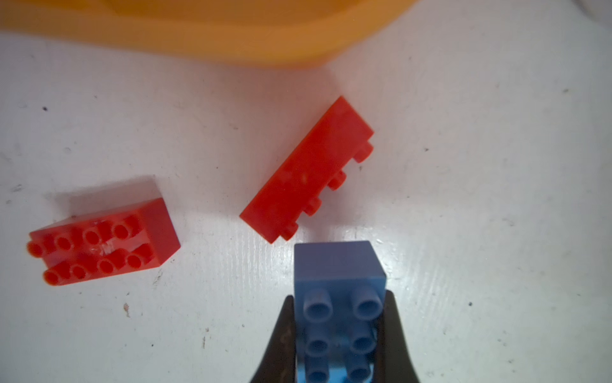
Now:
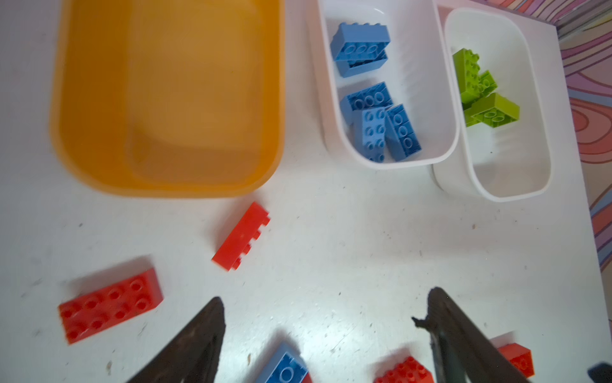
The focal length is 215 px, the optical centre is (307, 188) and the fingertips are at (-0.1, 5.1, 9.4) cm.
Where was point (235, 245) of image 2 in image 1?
[288, 196]
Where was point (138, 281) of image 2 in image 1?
[124, 224]
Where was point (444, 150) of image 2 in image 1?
out of view
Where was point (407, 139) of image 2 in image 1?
out of view
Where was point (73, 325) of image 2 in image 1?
[52, 264]
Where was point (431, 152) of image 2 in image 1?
out of view
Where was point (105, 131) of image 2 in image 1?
out of view
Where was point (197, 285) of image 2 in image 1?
[226, 238]
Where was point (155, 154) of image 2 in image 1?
out of view
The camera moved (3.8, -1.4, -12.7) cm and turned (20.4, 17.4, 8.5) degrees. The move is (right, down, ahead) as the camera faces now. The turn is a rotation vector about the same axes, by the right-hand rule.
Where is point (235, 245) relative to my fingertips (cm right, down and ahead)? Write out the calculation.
Same point in image 1: (288, 196)
Lens distortion: small, but non-square pixels can throw off triangulation
Depth ≈ 20.5 cm
Right of the camera ≈ -6.9 cm
Down from the camera ≈ 5.1 cm
Offset = (right, down, depth) - fingertips = (-6.9, 5.1, 20.5) - (-0.1, 5.1, 9.4) = (-6.8, 0.0, 11.1) cm
Is that point where the fingertips would close? no
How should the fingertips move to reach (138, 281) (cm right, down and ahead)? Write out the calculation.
Same point in image 1: (124, 224)
Lens distortion: small
With the camera's turn undone = (124, 224) rotated by (-20.4, -17.4, -8.5) degrees = (-85, 413)
Parallax in x = -85 - 138 = -223 px
Pixels from centre = -85 - 307 = -392 px
Depth = (focal length × move right - pixels from centre × move ahead) / parallax = (215 × 3.8 - (-392) × (-12.7)) / (-223) = (817 - 4978.4) / (-223) = -4161.4 / (-223) = 18.7 cm
Right of the camera ≈ -14.8 cm
Down from the camera ≈ 7.6 cm
Offset = (right, down, depth) - fingertips = (-14.8, 7.6, 18.7) - (-0.1, 5.1, 9.4) = (-14.7, 2.5, 9.3) cm
Is that point where the fingertips would close? no
